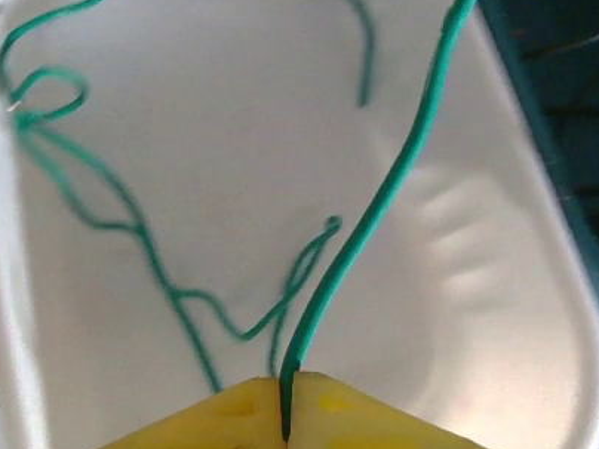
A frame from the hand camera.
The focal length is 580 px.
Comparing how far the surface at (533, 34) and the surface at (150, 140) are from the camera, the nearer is the surface at (150, 140).
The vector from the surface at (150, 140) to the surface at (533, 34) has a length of 19 centimeters.
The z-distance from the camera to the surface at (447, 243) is 23 centimeters.
